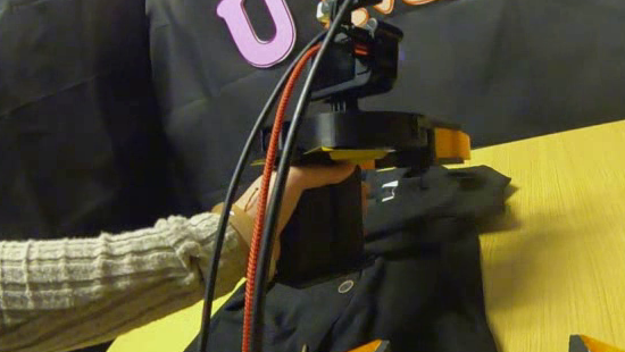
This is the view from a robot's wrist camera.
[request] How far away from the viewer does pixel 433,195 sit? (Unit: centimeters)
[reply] 44.8 cm.
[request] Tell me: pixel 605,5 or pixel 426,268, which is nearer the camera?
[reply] Pixel 426,268.
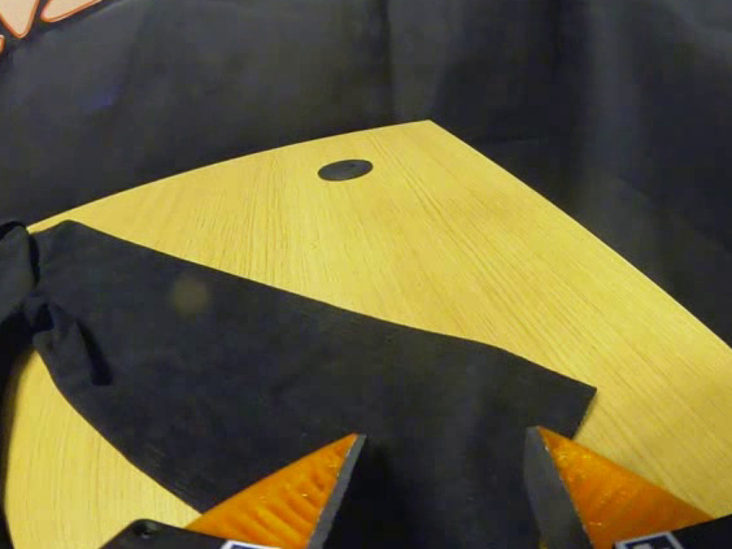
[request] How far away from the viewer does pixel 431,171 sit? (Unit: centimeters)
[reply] 39.4 cm.
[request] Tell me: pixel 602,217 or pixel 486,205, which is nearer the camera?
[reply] Pixel 486,205.
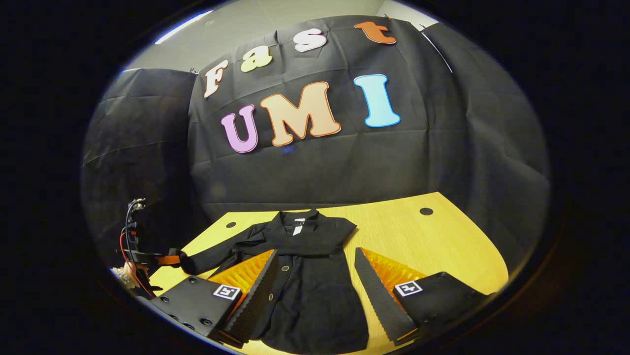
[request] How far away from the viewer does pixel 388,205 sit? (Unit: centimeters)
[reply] 57.8 cm.
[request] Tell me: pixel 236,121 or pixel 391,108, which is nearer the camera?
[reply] Pixel 391,108.
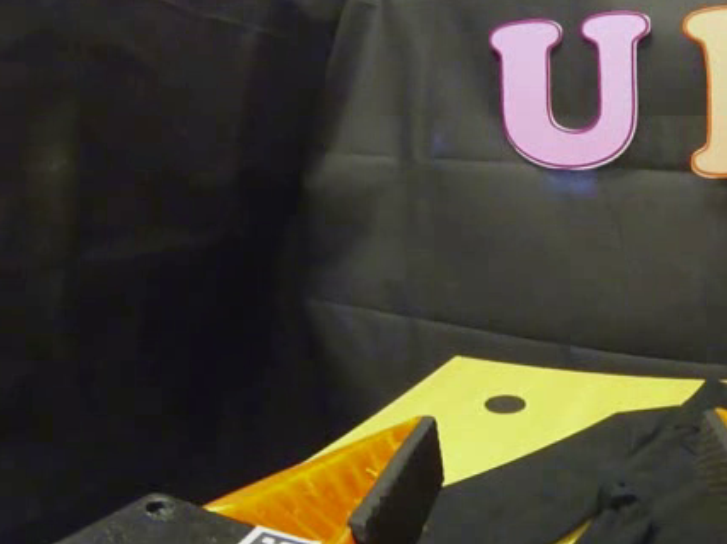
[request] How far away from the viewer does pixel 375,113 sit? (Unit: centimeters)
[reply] 105.0 cm.
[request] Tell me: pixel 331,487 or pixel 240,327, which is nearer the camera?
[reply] Pixel 331,487.
